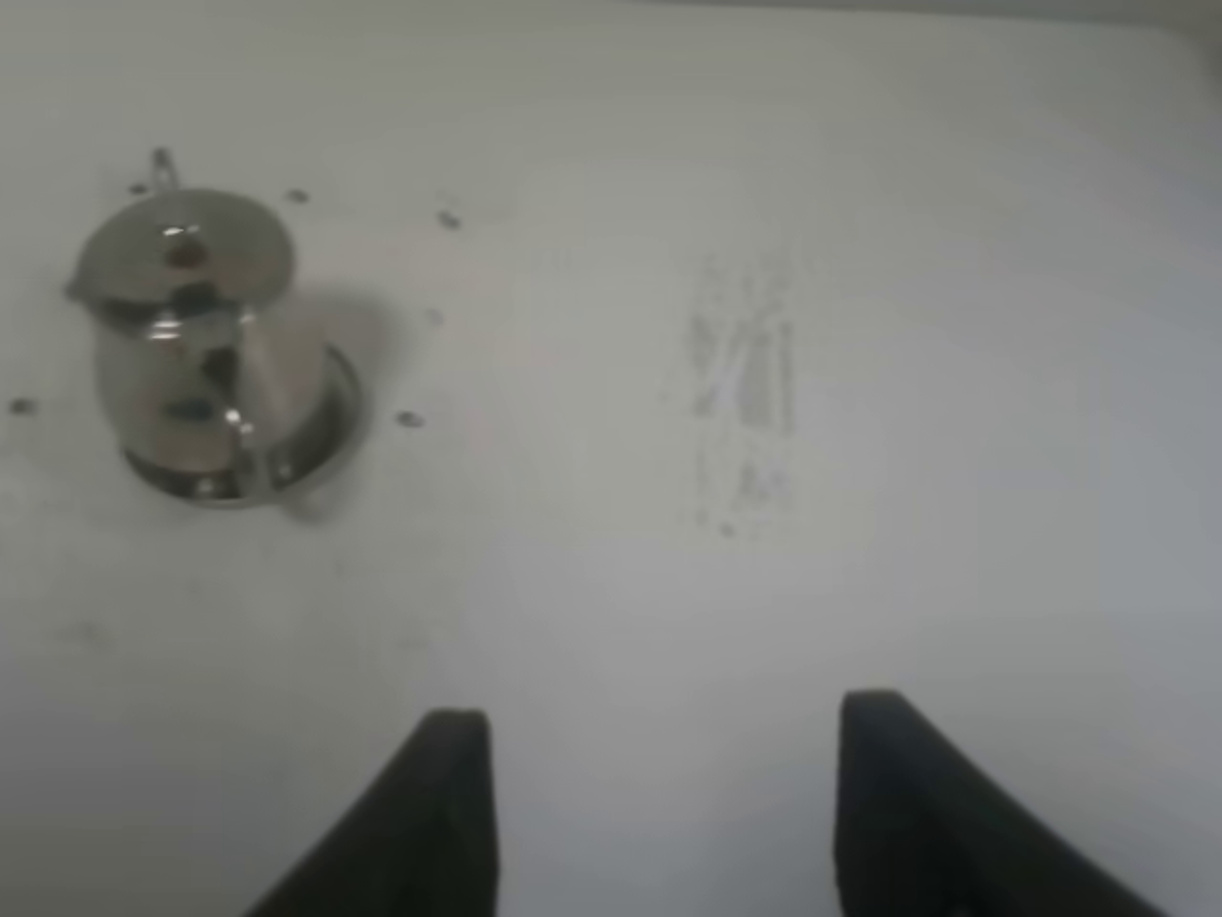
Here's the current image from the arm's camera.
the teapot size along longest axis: 11.8cm.
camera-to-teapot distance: 38.9cm.
